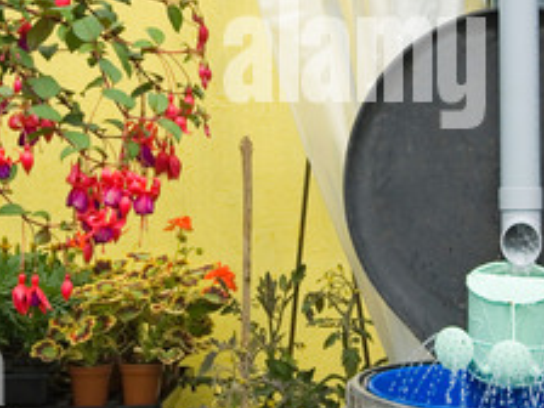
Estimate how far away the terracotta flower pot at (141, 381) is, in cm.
363.5
